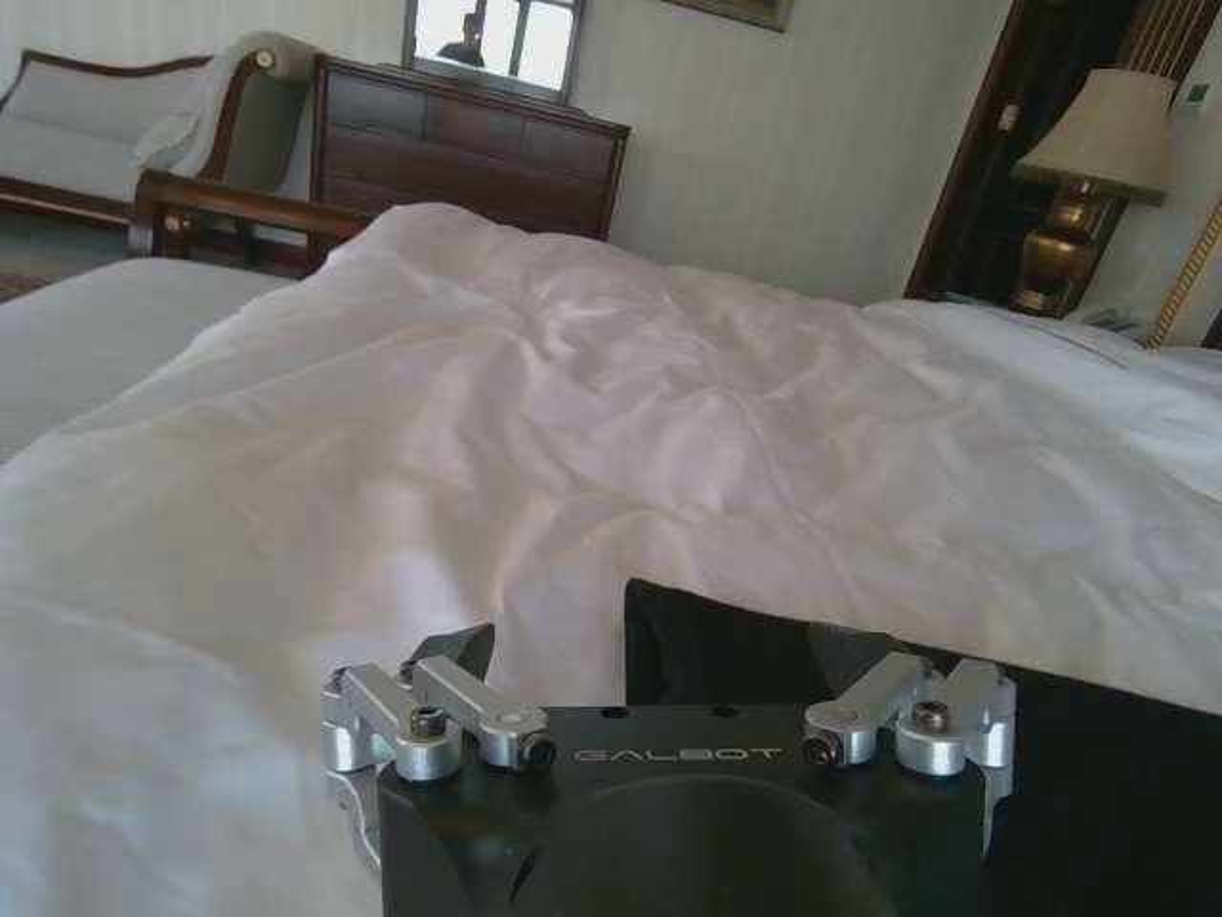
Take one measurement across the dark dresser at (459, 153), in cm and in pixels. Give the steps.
True span ≈ 112.6 cm
Edge pixels: (315, 129), (618, 180)
Apparent span = √((618 − 315)² + (180 − 129)²) = 307 px
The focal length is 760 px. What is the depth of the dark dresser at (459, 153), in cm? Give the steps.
Depth = focal length × true span ÷ apparent span = 760 × 112.6 ÷ 307 = 278.7 cm
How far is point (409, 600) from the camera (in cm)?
35.1
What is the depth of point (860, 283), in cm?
365.9
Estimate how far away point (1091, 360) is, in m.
1.189
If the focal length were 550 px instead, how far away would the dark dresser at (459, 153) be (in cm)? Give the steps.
Depth = focal length × true span ÷ apparent span = 550 × 112.6 ÷ 307 = 201.7 cm
